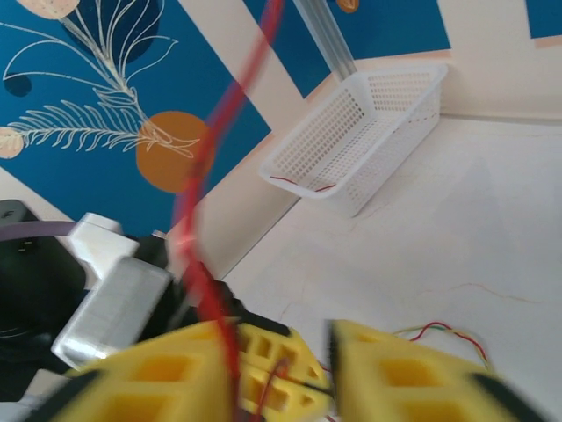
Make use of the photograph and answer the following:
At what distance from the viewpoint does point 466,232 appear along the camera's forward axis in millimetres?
480

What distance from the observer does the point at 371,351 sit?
72 mm

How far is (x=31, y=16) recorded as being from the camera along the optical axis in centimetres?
51.9

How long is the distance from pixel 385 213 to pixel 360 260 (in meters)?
0.100

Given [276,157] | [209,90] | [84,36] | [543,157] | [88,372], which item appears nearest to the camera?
[88,372]

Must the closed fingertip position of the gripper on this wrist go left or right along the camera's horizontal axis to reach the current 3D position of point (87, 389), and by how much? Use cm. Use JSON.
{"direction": "left", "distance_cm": 3.4}

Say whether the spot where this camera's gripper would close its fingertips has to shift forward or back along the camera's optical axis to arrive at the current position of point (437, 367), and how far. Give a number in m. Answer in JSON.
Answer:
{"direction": "back", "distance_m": 0.029}

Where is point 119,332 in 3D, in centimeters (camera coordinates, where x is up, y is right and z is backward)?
(-4.4, -5.8, -12.5)

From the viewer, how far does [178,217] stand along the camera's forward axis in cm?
72.3

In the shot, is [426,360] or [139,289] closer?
[426,360]

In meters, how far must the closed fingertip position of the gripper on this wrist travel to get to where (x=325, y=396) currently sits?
0.091

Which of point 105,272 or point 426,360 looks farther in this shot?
point 105,272

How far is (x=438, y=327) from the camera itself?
16.37 inches

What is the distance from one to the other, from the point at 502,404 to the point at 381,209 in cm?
56.7

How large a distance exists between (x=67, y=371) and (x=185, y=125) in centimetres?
54.4

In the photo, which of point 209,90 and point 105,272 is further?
point 209,90

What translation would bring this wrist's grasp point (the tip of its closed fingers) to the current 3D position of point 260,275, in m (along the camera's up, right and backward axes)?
(-0.090, -0.038, -0.570)

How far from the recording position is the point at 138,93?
620mm

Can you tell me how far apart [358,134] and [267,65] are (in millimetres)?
256

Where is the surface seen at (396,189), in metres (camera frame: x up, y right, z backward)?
(0.039, 0.209, -0.616)

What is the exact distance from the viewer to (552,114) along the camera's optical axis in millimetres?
537

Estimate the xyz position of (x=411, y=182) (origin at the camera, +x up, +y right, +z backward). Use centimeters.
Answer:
(5.0, 23.3, -60.7)

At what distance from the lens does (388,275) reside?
50.5 cm

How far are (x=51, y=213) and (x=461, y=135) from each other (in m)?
0.741

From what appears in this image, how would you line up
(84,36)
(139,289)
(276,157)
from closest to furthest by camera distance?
(139,289)
(84,36)
(276,157)

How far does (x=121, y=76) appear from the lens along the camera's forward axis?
1.966 ft

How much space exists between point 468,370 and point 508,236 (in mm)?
460
